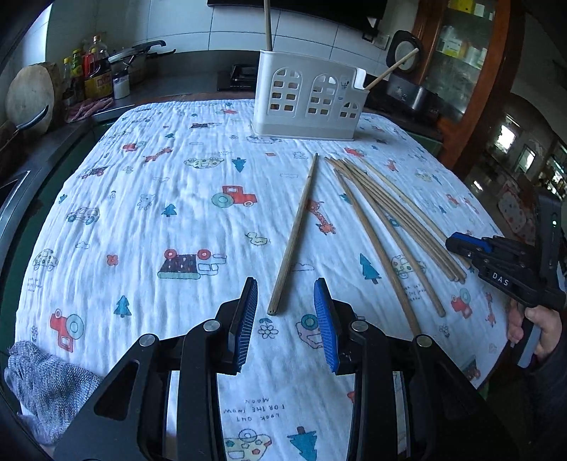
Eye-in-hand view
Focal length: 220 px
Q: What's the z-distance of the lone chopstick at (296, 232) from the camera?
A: 20.0 cm
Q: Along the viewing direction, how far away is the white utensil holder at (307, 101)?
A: 30.4 cm
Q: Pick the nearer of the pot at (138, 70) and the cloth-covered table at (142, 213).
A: the cloth-covered table
